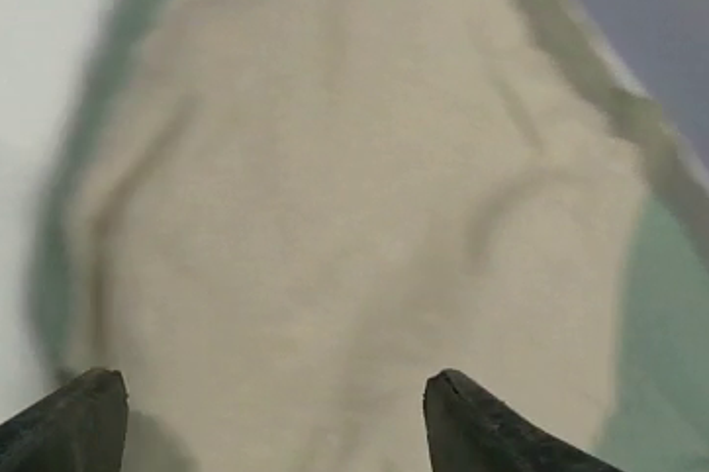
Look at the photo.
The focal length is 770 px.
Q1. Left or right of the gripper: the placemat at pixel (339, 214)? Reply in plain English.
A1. Going by the photo, right.

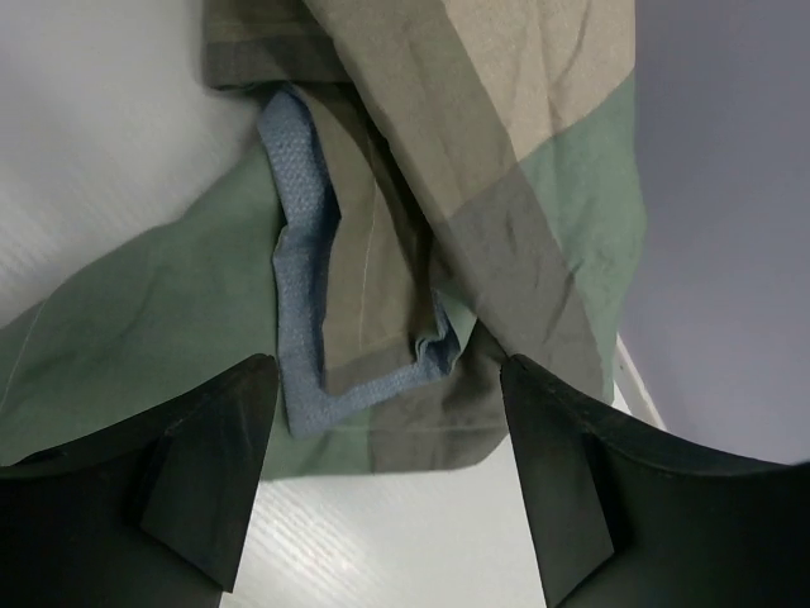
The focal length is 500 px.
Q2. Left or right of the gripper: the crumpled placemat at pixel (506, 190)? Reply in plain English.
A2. Going by the photo, right.

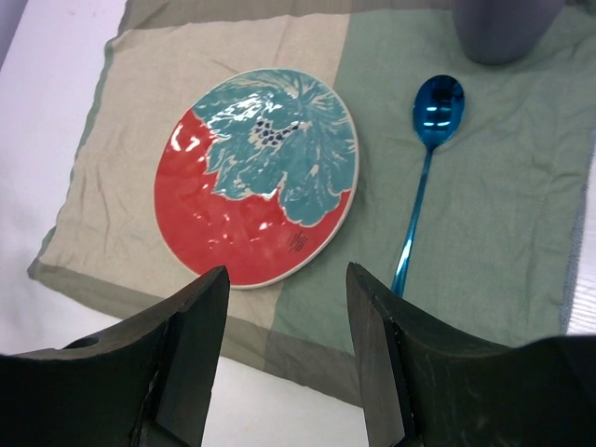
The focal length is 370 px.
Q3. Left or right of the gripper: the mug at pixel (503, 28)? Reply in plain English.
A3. Going by the photo, right.

